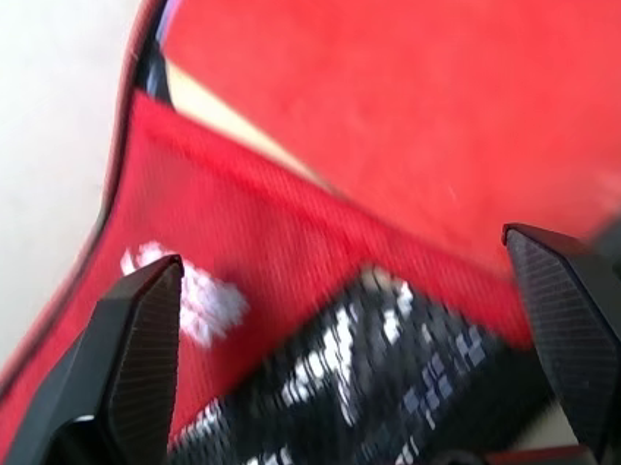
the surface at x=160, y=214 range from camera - 18 cm
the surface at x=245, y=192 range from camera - 17 cm
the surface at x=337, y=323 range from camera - 15 cm
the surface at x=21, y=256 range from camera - 20 cm
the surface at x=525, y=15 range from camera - 16 cm
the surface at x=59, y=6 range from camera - 22 cm
